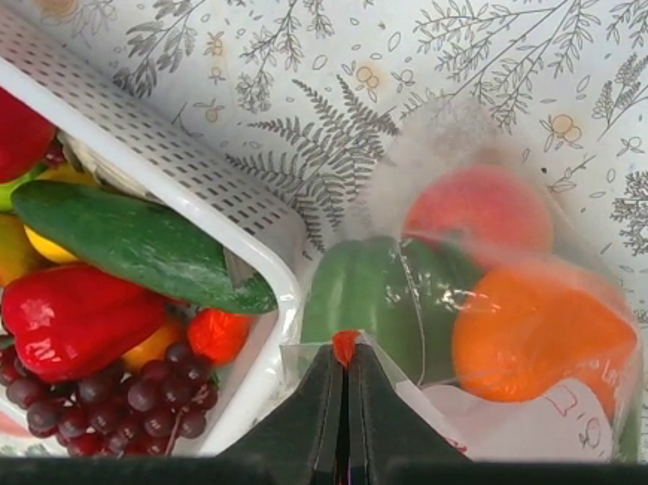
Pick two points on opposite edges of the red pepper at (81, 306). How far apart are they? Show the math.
Real span ≈ 7.2 cm
Opposite edges: (64, 265), (107, 365)
Span in the image = sqrt((107 - 64)^2 + (365 - 265)^2) = 109 px
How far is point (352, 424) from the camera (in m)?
0.095
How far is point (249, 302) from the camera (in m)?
0.300
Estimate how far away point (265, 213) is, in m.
0.331
